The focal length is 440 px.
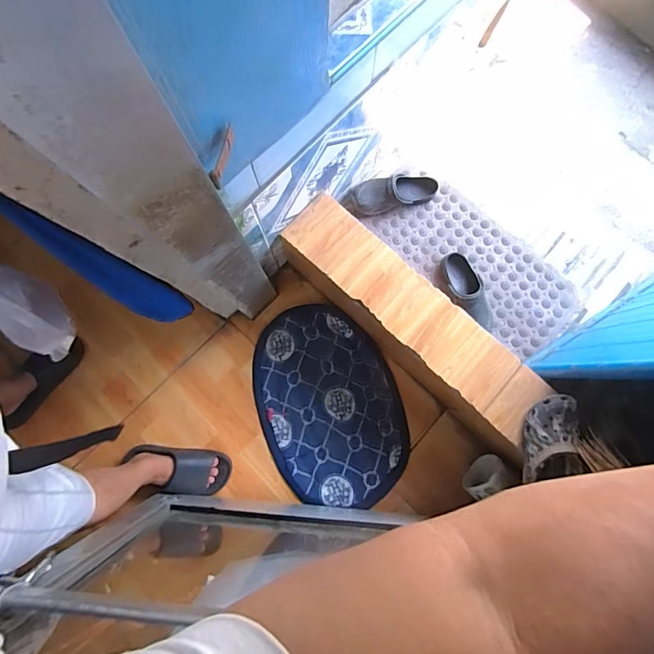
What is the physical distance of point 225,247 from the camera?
29.32 inches

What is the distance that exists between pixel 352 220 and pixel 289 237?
161 mm

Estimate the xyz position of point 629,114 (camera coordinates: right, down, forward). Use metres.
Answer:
(1.070, -0.760, 1.481)

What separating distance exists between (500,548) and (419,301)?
833 millimetres

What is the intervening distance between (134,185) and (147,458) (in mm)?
949

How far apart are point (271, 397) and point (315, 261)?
0.451 meters

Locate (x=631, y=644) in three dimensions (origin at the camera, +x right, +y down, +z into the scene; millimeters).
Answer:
(134, 137, 216)

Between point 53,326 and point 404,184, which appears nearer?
point 53,326

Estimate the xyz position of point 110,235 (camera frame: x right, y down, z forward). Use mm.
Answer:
(-286, -124, 577)

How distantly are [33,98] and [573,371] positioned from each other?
40.59 inches

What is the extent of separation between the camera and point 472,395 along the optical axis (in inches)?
40.41

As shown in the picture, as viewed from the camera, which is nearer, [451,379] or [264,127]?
[264,127]

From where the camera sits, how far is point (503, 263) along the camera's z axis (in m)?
1.347

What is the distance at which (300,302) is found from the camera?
4.446 feet

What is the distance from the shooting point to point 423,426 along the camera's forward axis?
129.4 cm

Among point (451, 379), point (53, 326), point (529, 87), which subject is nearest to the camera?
point (53, 326)

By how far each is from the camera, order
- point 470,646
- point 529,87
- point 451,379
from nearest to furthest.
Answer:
point 470,646 → point 451,379 → point 529,87

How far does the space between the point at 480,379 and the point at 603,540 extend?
2.692 ft

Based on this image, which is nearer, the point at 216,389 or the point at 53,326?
the point at 53,326

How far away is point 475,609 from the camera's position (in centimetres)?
22.2

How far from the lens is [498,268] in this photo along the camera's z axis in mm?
1342

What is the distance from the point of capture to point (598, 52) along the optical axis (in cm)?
150.8

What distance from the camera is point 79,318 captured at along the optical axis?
49.39 inches
